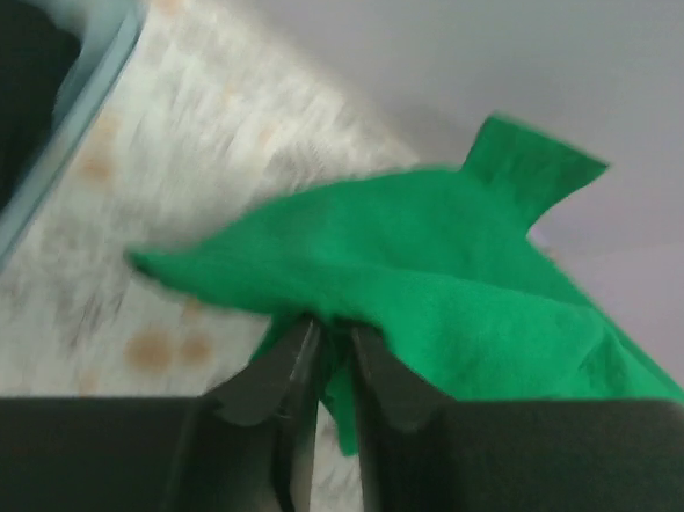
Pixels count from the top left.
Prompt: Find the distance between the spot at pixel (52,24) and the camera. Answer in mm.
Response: ~350mm

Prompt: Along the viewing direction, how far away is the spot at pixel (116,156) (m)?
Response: ~0.397m

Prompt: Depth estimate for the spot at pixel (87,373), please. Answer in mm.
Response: ~350mm

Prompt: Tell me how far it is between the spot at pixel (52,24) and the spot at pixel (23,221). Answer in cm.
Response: ~17.8cm

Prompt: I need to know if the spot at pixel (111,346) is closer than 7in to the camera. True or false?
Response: false

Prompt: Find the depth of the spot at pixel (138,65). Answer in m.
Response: ~0.426m

